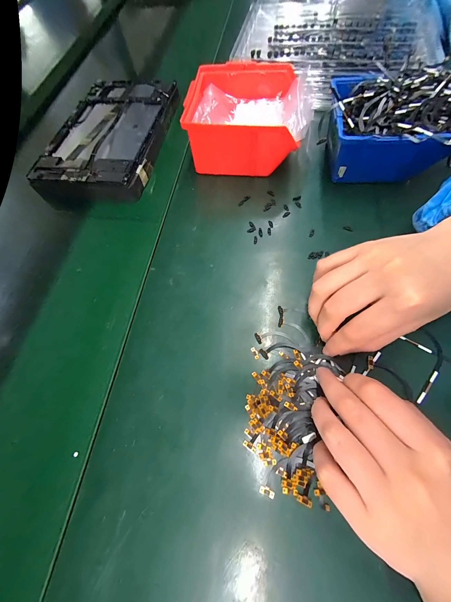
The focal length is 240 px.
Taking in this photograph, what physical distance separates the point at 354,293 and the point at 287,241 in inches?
4.66

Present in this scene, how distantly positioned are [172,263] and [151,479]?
198mm

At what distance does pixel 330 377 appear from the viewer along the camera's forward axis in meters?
0.184

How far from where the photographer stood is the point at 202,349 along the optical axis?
0.742 feet

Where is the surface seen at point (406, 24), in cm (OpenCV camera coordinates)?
(25.6, -39.3, 33.4)

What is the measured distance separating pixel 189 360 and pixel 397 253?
18.4 cm

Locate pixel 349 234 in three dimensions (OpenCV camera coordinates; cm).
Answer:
(13.8, -7.4, 26.2)

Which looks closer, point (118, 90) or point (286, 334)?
point (286, 334)

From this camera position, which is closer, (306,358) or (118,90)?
(306,358)

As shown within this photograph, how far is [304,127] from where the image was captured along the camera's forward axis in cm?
25.7

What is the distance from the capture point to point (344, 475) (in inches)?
5.48

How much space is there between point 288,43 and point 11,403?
2.957 feet

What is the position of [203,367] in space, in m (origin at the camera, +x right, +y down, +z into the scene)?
(-0.020, 0.062, 0.219)

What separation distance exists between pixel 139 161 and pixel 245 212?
0.162 metres

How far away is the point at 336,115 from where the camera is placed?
25.3 centimetres

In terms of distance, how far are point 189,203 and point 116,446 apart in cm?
27.1

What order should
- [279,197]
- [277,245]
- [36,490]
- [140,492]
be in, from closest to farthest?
[140,492] → [277,245] → [279,197] → [36,490]

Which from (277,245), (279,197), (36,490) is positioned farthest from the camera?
(36,490)

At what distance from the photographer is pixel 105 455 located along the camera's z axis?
0.186 m

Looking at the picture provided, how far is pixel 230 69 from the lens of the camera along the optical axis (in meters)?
0.300

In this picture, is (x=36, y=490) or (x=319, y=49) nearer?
(x=319, y=49)

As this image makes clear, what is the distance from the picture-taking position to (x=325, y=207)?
277 mm

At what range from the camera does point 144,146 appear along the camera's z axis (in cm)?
32.7
